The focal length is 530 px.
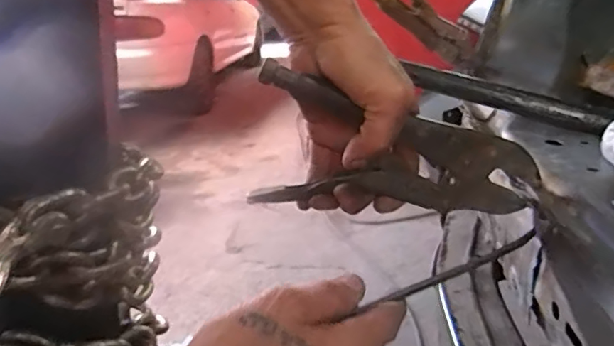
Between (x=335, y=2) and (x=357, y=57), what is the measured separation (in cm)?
4.0

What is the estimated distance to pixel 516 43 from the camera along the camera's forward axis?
2.538 feet

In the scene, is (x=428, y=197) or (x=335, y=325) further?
(x=428, y=197)

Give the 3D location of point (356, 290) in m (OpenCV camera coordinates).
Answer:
(0.029, 0.068, 0.306)

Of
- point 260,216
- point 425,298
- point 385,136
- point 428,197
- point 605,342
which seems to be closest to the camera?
point 605,342

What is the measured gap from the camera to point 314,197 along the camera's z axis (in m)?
0.382

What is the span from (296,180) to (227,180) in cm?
40.0

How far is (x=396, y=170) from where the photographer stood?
0.380m

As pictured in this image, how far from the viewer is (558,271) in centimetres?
32.6

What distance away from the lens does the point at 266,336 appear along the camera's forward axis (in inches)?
9.89

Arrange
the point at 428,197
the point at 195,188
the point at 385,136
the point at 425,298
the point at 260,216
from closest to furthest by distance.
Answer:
the point at 385,136
the point at 428,197
the point at 425,298
the point at 260,216
the point at 195,188

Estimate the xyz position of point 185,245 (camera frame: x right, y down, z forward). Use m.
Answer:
(-0.495, 0.297, 2.228)

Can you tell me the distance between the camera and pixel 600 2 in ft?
3.232

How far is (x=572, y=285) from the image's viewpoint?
1.017ft

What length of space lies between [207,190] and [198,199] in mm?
150

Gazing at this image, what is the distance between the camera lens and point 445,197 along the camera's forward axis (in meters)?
0.381

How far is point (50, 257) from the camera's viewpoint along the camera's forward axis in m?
0.395

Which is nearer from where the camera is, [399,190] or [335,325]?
[335,325]

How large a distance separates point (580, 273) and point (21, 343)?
1.350ft

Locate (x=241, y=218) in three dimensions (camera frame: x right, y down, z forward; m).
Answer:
(-0.290, 0.204, 2.420)

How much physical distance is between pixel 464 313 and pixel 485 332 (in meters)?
0.026

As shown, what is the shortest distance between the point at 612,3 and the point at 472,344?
2.864 ft

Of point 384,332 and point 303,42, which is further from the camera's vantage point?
point 303,42
